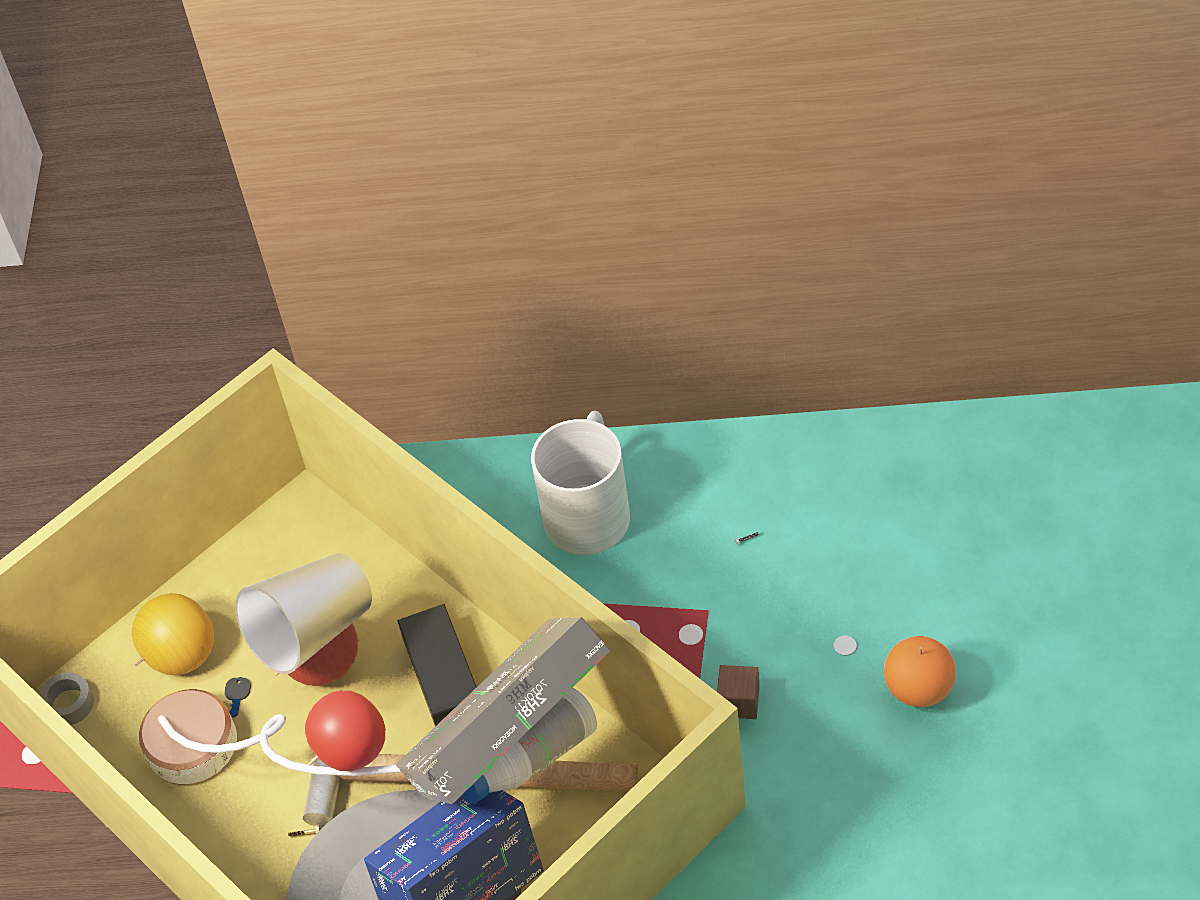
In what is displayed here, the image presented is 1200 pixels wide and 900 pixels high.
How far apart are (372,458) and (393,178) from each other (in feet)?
1.555

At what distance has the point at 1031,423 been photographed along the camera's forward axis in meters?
2.215

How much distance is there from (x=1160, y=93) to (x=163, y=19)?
189.4 centimetres

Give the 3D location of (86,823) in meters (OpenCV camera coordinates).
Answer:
(-0.639, 0.465, 2.789)

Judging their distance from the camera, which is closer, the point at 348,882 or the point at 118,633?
the point at 348,882

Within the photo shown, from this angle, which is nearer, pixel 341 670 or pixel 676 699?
pixel 676 699

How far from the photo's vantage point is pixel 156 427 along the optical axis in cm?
316.9

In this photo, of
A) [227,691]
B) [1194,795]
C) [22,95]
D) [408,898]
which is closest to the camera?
[408,898]

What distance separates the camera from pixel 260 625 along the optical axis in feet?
6.627

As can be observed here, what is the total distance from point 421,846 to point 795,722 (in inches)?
14.85

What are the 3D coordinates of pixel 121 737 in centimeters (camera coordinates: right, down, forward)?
(-44.5, 26.8, 208.6)

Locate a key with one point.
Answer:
[237, 692]

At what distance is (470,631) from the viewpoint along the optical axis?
2.122 meters

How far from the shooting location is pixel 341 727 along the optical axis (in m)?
1.871

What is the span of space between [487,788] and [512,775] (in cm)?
2.4

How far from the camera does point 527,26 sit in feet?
7.488

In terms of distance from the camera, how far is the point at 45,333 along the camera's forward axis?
3.298 m

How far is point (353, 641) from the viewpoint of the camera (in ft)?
6.779
